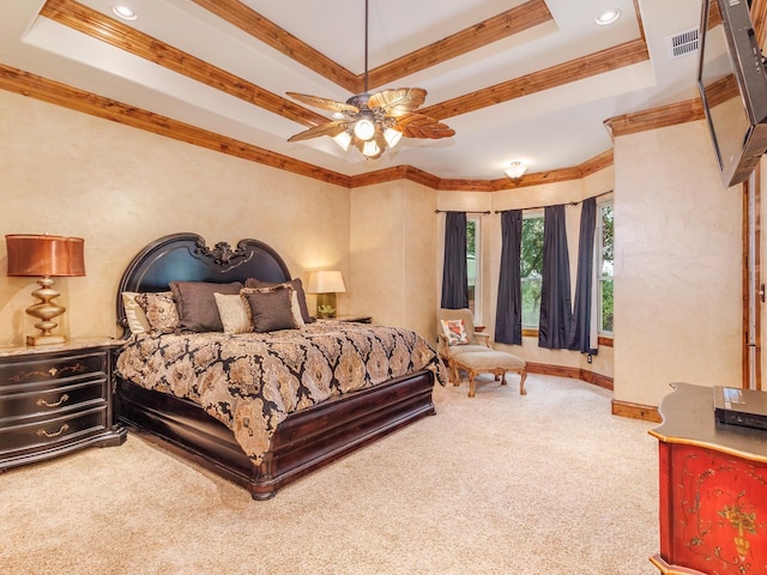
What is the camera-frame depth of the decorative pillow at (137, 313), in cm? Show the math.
Opposite edges: (127, 291), (141, 333)
Physical size across the line of sight ~ 37.9 cm
Size in pixels = sqrt((141 - 127)**2 + (333 - 291)**2) = 44 px
Focal length ~ 400 px
Distance from the camera = focal length * physical size / size in pixels = 400 * 37.9 / 44 = 344.5 cm
